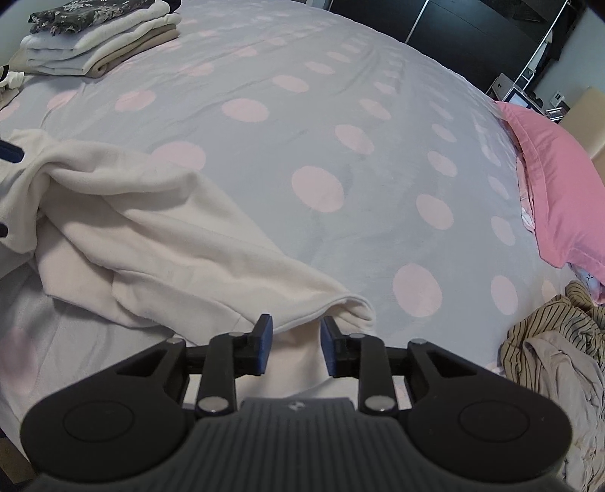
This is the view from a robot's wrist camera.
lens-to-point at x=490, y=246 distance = 0.402 meters
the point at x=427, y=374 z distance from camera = 0.067 meters
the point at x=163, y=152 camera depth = 0.319 meters
